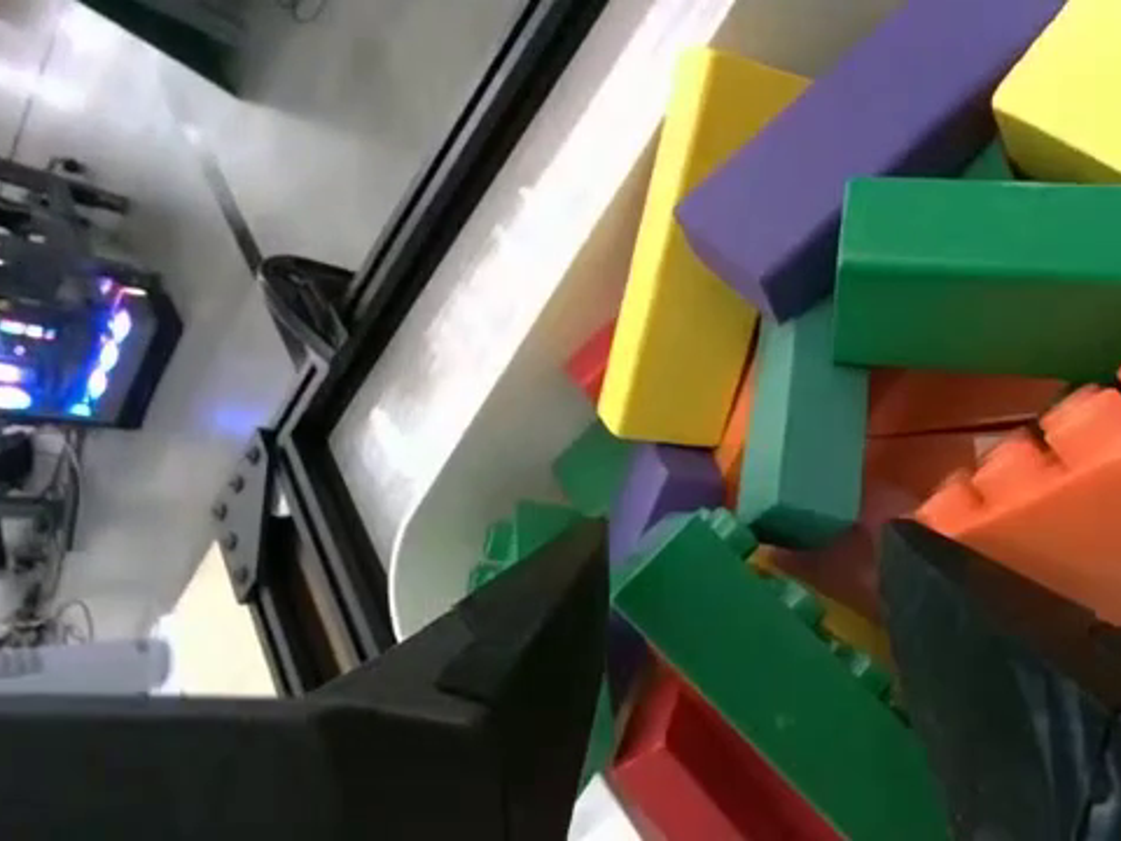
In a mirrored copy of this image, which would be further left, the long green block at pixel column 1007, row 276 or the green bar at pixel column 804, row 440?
the long green block
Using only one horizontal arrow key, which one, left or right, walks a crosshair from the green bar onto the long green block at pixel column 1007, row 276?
right
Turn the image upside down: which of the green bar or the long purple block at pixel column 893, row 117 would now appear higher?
the green bar
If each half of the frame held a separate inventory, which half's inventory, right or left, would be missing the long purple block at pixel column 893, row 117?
left
